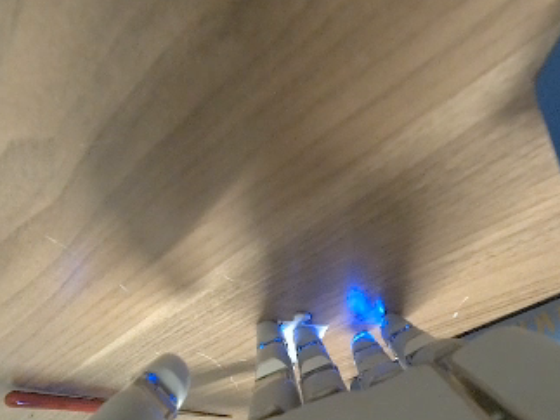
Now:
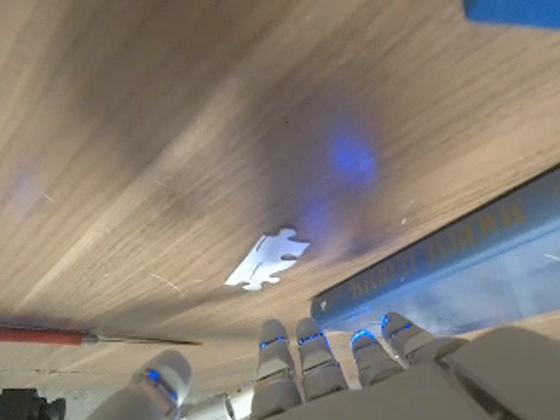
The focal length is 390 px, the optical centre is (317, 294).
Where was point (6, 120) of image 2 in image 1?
[104, 226]
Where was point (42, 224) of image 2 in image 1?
[110, 309]
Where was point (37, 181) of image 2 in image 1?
[116, 274]
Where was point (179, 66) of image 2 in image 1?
[270, 188]
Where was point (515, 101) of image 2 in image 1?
out of view
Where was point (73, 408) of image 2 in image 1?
out of view
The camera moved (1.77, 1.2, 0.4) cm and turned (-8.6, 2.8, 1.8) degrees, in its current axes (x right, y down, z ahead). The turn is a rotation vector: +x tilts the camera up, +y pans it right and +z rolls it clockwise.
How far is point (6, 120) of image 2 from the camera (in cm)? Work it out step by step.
Same point in image 1: (104, 226)
Lens distortion: small, but non-square pixels can throw off triangulation
Depth by eye ≈ 12.6 cm
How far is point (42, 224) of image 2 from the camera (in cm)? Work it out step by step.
Same point in image 1: (110, 309)
Lens distortion: small
Without the rotation = (110, 309) rotated by (8.6, -2.8, -1.8) degrees = (84, 257)
Parallax in x = 84 − 42 = 42 px
Pixels from centre = 84 − 317 = -233 px
Depth = (focal length × move right − pixels from centre × move ahead) ÷ parallax = (390 × 1.77 − (-233) × 0.4) ÷ 42 = (690.3 − (-93.2)) ÷ 42 = 783.5 ÷ 42 = 18.7 cm
